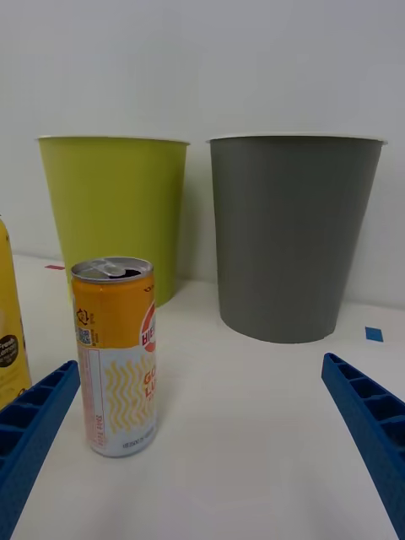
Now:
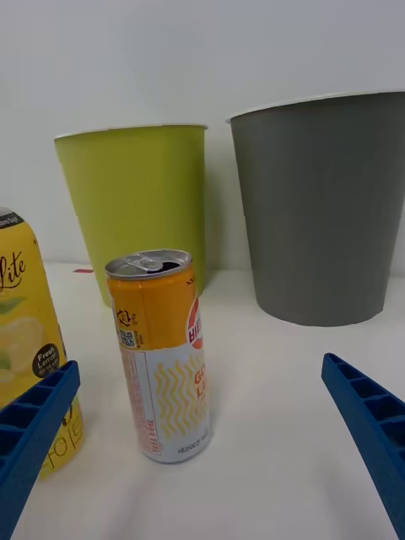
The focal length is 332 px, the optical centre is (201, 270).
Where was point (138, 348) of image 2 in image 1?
[93, 345]
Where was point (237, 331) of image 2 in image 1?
[197, 340]
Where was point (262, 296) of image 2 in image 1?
[225, 309]
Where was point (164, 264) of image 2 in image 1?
[127, 271]
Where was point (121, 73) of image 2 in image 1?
[113, 82]
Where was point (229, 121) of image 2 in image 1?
[208, 141]
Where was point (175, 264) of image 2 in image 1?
[137, 272]
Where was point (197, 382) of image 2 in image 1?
[146, 382]
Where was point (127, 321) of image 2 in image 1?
[86, 320]
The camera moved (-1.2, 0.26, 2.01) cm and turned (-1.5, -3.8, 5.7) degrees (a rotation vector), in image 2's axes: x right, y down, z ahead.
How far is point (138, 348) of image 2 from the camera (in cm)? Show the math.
Same point in image 1: (93, 345)
Lens distortion: small
Without the rotation = (93, 345) rotated by (1.5, 3.8, -5.7) degrees = (125, 344)
Shift in x = 125 - 138 = -13 px
Pixels from centre = 125 - 201 = -76 px
Depth = (focal length · move right - pixels from centre · move ahead) / shift = (332 · (-1.2) - (-76) · 2.01) / (-13) = (-398.4 - (-152.76)) / (-13) = -245.64 / (-13) = 18.9 cm
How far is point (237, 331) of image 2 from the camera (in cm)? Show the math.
Same point in image 1: (197, 340)
Lens distortion: small
Without the rotation = (197, 340) rotated by (1.5, 3.8, -5.7) degrees = (225, 330)
Shift in x = 225 - 237 = -12 px
Pixels from centre = 225 - 201 = 24 px
Depth = (focal length · move right - pixels from centre · move ahead) / shift = (332 · (-1.2) - 24 · 2.01) / (-12) = (-398.4 - 48.24) / (-12) = -446.64 / (-12) = 37.2 cm
